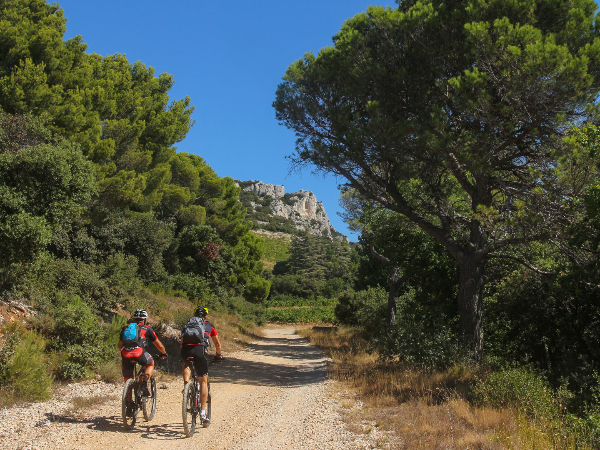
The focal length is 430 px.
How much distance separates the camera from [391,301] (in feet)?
67.9

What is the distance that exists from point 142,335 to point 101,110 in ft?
45.0

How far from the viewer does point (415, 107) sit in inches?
423

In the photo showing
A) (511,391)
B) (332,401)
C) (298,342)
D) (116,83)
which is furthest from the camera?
(298,342)

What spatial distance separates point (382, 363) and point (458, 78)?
7135mm

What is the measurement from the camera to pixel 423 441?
519 cm

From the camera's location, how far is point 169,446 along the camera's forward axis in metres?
5.50

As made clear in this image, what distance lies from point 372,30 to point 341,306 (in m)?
22.8

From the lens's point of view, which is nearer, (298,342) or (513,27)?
(513,27)

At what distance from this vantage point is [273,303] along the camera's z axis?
63.1 metres

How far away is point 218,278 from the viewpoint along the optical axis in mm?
29836

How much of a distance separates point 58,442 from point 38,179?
7.39 m

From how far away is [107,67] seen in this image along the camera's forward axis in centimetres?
2050

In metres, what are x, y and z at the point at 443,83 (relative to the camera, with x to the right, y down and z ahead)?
(3.42, -3.35, 10.15)

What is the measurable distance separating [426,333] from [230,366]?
6.56 m

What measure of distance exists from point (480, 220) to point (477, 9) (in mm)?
4662

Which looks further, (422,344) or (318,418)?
(422,344)

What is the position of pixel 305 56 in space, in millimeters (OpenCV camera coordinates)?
(162, -5063, 12968)

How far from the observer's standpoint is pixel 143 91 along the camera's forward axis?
73.4 feet

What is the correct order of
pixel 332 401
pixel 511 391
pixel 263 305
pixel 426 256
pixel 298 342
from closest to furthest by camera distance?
pixel 511 391
pixel 332 401
pixel 426 256
pixel 298 342
pixel 263 305

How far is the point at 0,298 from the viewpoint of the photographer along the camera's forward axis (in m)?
10.5

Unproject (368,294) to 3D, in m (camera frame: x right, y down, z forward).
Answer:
(4.53, 4.63, 28.47)

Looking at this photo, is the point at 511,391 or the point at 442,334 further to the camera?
the point at 442,334
